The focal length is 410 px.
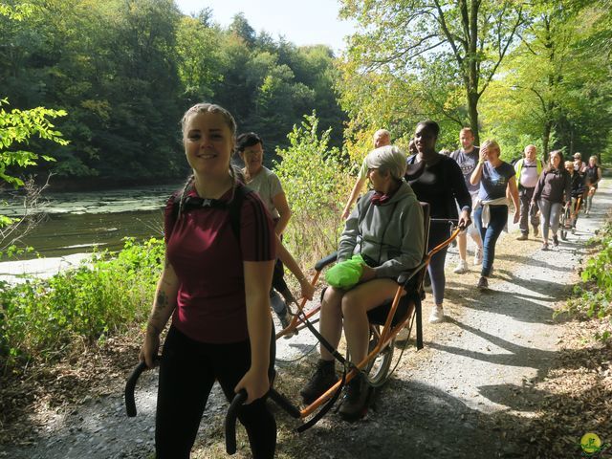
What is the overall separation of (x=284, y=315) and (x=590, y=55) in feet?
45.6

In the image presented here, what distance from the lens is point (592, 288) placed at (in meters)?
5.49

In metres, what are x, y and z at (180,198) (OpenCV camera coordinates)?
(-0.58, -0.14, 1.87)

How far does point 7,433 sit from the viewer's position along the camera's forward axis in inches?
120

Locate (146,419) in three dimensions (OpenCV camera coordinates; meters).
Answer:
(-1.20, 1.44, 3.09)

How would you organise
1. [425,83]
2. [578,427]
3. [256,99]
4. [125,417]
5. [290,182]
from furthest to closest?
[256,99] > [425,83] > [290,182] > [125,417] > [578,427]

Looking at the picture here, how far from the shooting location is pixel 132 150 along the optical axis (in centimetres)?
3409

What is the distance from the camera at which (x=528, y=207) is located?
9.34 meters

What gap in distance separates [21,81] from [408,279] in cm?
3102

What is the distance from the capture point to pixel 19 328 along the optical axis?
3996 mm

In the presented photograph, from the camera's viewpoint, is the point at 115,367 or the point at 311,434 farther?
the point at 115,367

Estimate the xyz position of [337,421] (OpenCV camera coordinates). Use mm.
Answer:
(225, 1386, 2949)

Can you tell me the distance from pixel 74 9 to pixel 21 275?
38019 millimetres

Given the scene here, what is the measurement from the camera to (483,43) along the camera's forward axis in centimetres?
1370

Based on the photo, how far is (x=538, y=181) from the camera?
328 inches

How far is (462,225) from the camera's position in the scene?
4125 millimetres

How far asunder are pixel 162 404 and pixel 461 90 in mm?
14862

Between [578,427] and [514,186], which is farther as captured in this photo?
[514,186]

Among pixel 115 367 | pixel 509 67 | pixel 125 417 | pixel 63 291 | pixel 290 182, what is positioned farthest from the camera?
pixel 509 67

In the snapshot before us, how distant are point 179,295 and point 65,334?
3.19 metres

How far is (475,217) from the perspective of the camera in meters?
6.56

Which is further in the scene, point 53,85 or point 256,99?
point 256,99

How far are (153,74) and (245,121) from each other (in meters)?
16.4
